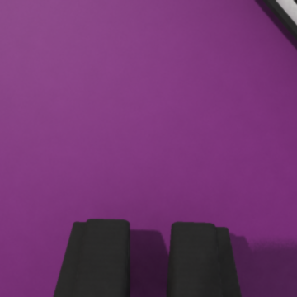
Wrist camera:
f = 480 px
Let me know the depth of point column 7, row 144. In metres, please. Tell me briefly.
The camera is separated from point column 7, row 144 by 0.106 metres.

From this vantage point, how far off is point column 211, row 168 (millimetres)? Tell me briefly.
In this image, the depth of point column 211, row 168 is roughly 104 millimetres.

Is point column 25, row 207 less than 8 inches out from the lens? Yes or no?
yes

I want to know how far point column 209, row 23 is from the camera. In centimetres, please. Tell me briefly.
Along the camera's viewing axis, point column 209, row 23 is 10.3 centimetres out.

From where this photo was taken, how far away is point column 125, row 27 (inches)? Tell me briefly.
Point column 125, row 27 appears at a camera distance of 4.1 inches.

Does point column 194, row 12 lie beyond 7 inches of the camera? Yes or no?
no

